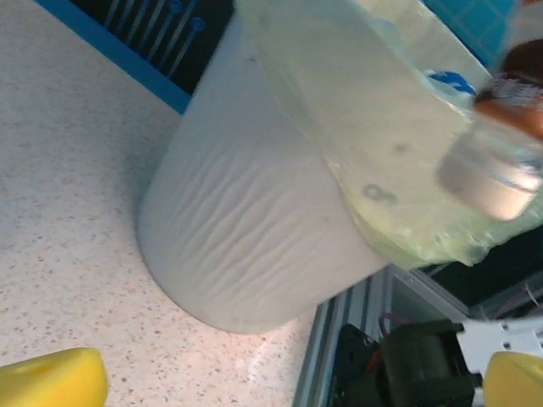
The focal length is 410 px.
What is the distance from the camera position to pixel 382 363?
38.6 cm

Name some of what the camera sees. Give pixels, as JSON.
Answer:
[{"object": "brown label", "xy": [525, 87]}]

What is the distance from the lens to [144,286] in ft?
1.266

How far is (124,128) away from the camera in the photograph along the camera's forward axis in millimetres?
498

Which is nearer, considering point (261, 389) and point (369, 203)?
point (369, 203)

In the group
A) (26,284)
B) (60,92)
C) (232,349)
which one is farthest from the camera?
(60,92)

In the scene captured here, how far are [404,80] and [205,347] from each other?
0.296m

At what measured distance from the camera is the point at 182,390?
0.344 meters

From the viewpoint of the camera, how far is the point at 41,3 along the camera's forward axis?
0.561 m

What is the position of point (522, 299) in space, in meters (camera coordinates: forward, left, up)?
(0.630, -0.403, -0.153)

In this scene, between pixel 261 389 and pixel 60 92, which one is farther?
pixel 60 92

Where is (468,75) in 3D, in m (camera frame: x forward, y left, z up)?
(0.399, -0.195, 0.127)

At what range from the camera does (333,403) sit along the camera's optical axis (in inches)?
16.24

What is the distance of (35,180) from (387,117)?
13.10 inches

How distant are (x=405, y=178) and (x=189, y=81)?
0.468 metres

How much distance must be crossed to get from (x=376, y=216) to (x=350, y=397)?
0.241 meters

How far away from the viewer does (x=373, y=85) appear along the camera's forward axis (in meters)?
0.207

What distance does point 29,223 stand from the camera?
0.361 m
